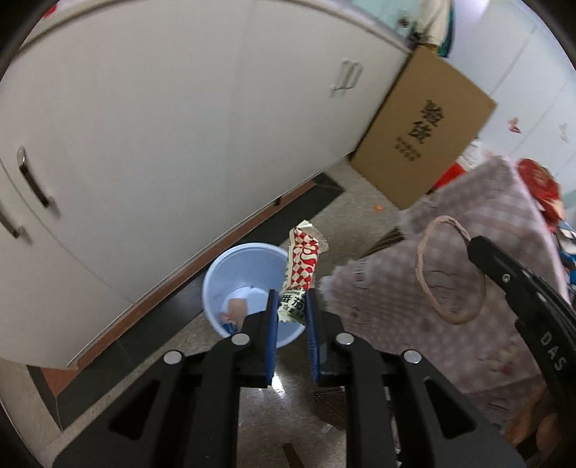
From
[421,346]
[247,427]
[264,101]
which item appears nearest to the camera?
[421,346]

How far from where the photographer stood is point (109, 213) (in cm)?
28.3

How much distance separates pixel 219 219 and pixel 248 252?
173 mm

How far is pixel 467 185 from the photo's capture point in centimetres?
28.1

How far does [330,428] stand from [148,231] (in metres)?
0.782

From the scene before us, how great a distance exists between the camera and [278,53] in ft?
0.983

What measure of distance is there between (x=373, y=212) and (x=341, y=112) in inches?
21.41

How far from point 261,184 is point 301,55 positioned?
1.328 ft

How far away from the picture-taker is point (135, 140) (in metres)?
0.240

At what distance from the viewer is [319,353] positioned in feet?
0.198

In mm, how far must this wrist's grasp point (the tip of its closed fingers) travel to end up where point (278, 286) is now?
494

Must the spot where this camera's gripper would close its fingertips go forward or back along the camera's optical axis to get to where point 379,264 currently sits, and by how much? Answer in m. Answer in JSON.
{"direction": "forward", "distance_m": 0.192}

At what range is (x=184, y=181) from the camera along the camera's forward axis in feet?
1.304

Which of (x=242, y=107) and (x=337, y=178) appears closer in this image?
(x=242, y=107)

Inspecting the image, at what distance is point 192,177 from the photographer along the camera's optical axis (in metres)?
0.406

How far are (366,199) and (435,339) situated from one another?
929 mm

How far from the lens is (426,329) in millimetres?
278

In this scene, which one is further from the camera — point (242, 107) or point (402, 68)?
point (402, 68)

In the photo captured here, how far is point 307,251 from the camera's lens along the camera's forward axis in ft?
0.434

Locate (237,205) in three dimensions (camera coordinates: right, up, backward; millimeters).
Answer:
(-155, 107, -649)

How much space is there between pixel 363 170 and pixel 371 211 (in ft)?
0.922

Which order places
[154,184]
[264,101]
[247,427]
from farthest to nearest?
[247,427] > [264,101] > [154,184]

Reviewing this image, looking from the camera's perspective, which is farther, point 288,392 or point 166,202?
point 288,392

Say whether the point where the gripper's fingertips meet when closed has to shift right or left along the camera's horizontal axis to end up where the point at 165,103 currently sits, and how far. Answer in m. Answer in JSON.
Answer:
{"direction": "left", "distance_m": 0.175}

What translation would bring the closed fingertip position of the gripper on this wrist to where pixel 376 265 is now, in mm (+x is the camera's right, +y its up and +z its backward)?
(137, -5, -200)

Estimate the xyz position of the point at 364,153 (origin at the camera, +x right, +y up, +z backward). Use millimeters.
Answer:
(413, 481, -1105)

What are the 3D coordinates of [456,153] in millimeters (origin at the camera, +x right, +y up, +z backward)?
(782, 408, -759)
